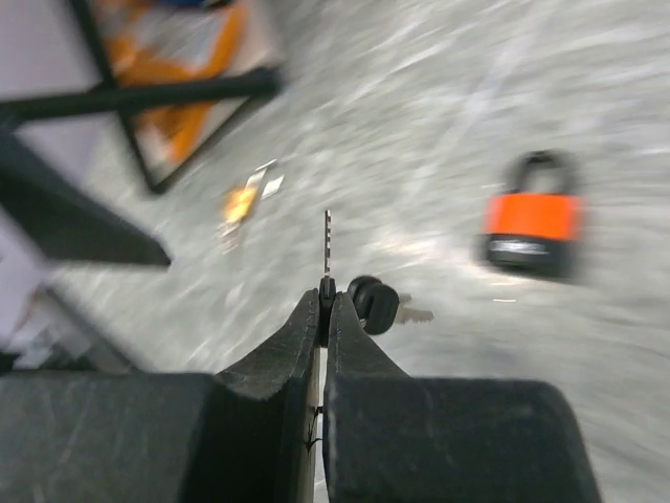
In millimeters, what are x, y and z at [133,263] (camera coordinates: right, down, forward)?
(-83, 6, 163)

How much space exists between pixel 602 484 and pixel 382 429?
224 mm

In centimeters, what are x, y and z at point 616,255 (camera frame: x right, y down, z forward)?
(14.2, 0.3, 21.2)

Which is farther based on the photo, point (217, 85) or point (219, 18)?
point (219, 18)

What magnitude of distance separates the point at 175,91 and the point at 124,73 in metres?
0.048

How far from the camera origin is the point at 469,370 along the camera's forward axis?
24.3cm

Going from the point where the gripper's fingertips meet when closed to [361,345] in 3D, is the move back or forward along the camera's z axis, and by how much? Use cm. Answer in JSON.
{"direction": "back", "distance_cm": 5.6}

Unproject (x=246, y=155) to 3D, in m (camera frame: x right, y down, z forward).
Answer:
(-0.102, -0.100, 0.437)

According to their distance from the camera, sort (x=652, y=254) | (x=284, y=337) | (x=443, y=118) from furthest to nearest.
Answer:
(x=443, y=118) → (x=652, y=254) → (x=284, y=337)

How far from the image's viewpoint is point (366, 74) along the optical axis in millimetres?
358

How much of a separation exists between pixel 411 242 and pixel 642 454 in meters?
0.168

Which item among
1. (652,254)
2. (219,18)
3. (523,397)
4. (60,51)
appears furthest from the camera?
(60,51)

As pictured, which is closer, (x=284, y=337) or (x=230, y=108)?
(x=284, y=337)

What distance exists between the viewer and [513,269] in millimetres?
241

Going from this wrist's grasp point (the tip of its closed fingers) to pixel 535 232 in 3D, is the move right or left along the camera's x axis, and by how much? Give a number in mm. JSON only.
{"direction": "right", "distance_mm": 108}

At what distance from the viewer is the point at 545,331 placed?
0.734ft

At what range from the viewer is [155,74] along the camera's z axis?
0.427 meters

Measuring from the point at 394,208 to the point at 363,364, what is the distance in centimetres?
23.1

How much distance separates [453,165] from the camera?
11.17 inches

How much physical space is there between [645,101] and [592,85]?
30 millimetres

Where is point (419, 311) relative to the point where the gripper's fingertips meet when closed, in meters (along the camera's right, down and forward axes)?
(0.056, 0.023, 0.123)

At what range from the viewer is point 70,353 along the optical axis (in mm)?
568

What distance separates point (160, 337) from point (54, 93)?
26.2cm

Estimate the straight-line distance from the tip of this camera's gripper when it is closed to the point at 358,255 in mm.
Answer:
167

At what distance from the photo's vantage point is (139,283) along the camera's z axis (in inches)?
20.17

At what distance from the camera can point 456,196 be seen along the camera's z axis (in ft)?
0.905

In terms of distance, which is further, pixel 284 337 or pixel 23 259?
pixel 23 259
